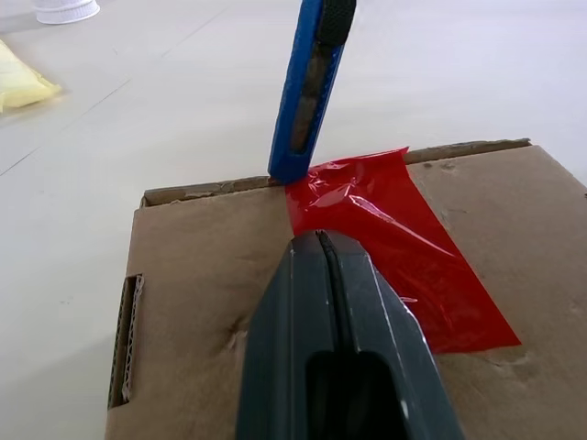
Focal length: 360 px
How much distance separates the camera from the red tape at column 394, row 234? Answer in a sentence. The camera sees the red tape at column 394, row 234 at a depth of 10.8 cm.
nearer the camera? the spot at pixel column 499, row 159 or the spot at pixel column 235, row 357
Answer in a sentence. Between the spot at pixel column 499, row 159 and the spot at pixel column 235, row 357, the one more in the foreground is the spot at pixel column 235, row 357.
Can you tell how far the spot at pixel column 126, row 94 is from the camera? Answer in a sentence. Looking through the camera, the spot at pixel column 126, row 94 is about 32.2 cm away.
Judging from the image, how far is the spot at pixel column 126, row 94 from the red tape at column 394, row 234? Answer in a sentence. The estimated distance from the red tape at column 394, row 234 to the spot at pixel column 126, row 94 is 30.5 cm.
